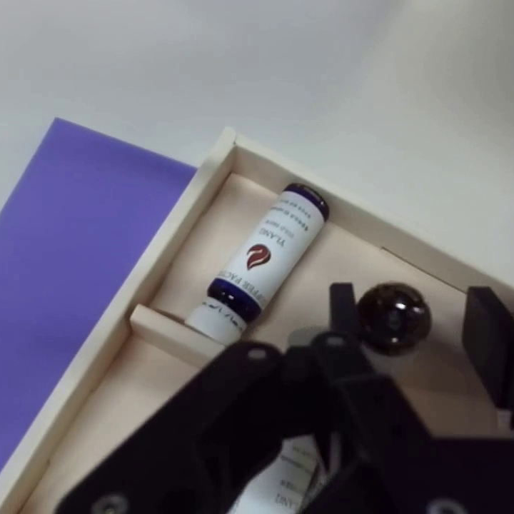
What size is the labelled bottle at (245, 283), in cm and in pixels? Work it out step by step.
Actual size ≈ 7.7 cm
Edges: (207, 335), (315, 191)
Size in the image = sqrt((315 - 207)^2 + (335 - 191)^2) = 180 px
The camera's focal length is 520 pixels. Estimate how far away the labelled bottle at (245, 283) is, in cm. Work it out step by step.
Distance = focal length * actual size / size in the image = 520 * 7.7 / 180 = 22.2 cm
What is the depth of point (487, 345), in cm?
14.9
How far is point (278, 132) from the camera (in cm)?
26.8
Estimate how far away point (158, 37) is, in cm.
26.9
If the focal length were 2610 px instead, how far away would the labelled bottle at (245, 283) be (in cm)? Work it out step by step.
Distance = focal length * actual size / size in the image = 2610 * 7.7 / 180 = 111.7 cm
